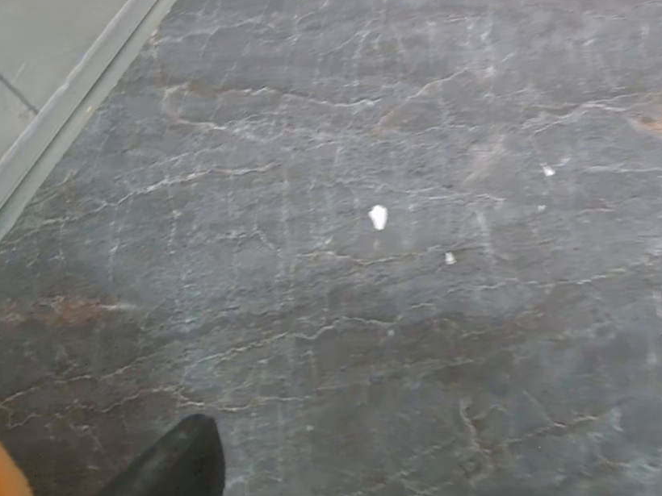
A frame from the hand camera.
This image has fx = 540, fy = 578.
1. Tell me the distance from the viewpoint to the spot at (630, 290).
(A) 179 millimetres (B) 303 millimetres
A
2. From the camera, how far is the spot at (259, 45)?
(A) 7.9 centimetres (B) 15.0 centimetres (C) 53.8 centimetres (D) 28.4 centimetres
D
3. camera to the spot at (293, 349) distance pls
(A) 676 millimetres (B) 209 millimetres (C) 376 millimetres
B
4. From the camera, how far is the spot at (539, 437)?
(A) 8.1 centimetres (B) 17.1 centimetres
B
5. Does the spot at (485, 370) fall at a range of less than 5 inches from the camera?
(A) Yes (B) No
B
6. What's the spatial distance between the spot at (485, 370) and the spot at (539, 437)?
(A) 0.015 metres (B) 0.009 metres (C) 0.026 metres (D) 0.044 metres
C
